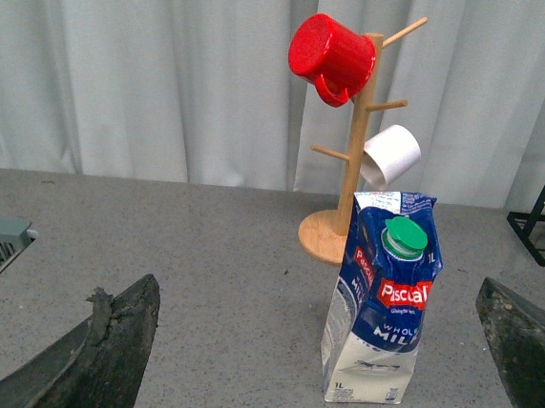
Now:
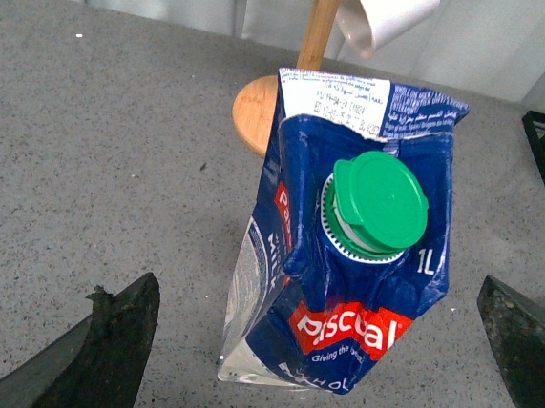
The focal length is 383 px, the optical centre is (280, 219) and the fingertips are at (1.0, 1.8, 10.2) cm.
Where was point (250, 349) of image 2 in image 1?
[355, 335]
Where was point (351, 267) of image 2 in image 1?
[400, 264]
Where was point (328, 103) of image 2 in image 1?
[376, 202]
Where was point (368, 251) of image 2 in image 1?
[406, 254]
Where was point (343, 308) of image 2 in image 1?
[401, 287]
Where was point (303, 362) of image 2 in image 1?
[387, 315]
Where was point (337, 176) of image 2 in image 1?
[387, 224]
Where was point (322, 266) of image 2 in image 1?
[388, 263]
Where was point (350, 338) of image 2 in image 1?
[407, 305]
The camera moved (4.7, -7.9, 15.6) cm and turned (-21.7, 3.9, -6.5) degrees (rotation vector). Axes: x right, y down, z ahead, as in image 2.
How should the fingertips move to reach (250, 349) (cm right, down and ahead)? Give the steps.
Same point in image 1: (355, 335)
Lens distortion: small
Without the rotation = (355, 335) rotated by (21.7, -3.9, 6.5) degrees = (321, 192)
Parallax in y = 192 - 349 = -157 px
Pixels from centre = 192 - 219 = -27 px
Depth = (focal length · move down - pixels from centre · move ahead) / parallax = (383 · (-7.9) - (-27) · 15.6) / (-157) = (-3025.7 - (-421.2)) / (-157) = -2604.5 / (-157) = 16.6 cm
Right of the camera = (x - centre x) · depth / focal length = (250 - 280) · 16.6 / 383 = -1.3 cm
Down from the camera = (y - centre y) · depth / focal length = (349 - 219) · 16.6 / 383 = 5.6 cm
From the fingertips = (right, down, depth) - fingertips = (-1.3, 5.6, 16.6) - (1.0, 1.8, 10.2) = (-2.3, 3.8, 6.4) cm
Would closing now pinch that exact spot? no
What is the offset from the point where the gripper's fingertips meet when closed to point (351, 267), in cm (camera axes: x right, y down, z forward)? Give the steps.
Same point in image 1: (400, 264)
Lens distortion: small
Without the rotation = (400, 264) rotated by (21.7, -3.9, 6.5) degrees = (376, 129)
Parallax in y = 129 - 267 = -138 px
Pixels from centre = 129 - 219 = -90 px
Depth = (focal length · move down - pixels from centre · move ahead) / parallax = (383 · (-7.9) - (-90) · 15.6) / (-138) = (-3025.7 - (-1404)) / (-138) = -1621.7 / (-138) = 11.8 cm
Right of the camera = (x - centre x) · depth / focal length = (351 - 280) · 11.8 / 383 = 2.2 cm
Down from the camera = (y - centre y) · depth / focal length = (267 - 219) · 11.8 / 383 = 1.5 cm
From the fingertips = (right, down, depth) - fingertips = (2.2, 1.5, 11.8) - (1.0, 1.8, 10.2) = (1.2, -0.3, 1.6) cm
Would closing now pinch that exact spot? no
